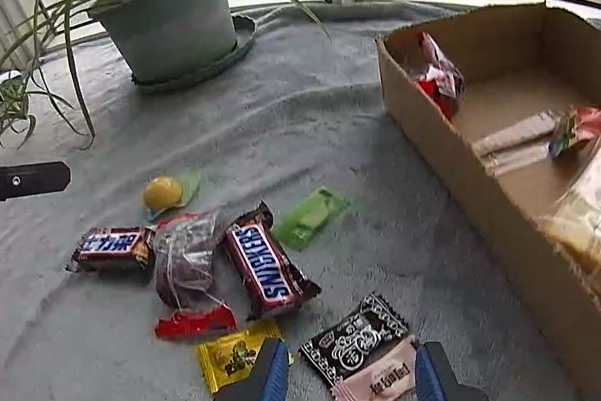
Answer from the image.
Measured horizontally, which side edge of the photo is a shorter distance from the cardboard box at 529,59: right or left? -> Right.
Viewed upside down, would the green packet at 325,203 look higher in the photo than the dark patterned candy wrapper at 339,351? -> No.
